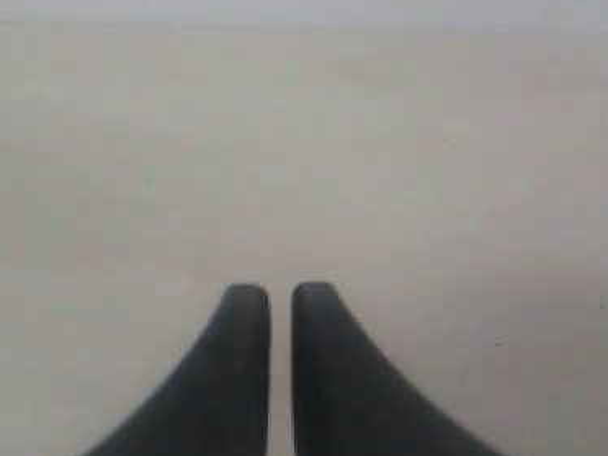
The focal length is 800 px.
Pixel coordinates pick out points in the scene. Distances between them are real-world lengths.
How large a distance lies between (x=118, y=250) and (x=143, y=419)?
36.5cm

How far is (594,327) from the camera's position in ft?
1.328

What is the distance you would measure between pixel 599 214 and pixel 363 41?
27.1 centimetres

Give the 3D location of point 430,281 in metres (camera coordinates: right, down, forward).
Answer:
(0.066, 0.028, 0.426)

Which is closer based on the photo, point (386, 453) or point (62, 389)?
point (386, 453)

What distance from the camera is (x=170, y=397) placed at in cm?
8.5

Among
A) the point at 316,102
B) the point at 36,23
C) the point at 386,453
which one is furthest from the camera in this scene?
the point at 36,23

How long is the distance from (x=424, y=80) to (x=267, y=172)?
7.09 inches

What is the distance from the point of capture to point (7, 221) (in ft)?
1.472

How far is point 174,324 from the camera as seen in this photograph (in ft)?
1.283

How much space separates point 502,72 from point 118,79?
300 mm

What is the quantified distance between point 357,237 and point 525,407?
134mm

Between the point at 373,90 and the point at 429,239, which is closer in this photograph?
the point at 429,239

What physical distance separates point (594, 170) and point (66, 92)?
1.202 feet

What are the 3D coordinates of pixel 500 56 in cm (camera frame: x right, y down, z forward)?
(16.3, -14.2, 66.1)

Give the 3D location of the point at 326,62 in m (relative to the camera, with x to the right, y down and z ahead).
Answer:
(0.018, -0.132, 0.634)

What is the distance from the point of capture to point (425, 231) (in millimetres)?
460

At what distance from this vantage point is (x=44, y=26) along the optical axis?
0.663 m

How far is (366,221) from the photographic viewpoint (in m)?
0.466

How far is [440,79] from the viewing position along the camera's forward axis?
0.619 metres

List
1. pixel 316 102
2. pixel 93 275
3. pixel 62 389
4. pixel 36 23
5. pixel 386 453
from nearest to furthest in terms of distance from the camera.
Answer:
pixel 386 453 → pixel 62 389 → pixel 93 275 → pixel 316 102 → pixel 36 23

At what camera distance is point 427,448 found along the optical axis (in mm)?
74

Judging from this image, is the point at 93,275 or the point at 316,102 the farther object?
the point at 316,102
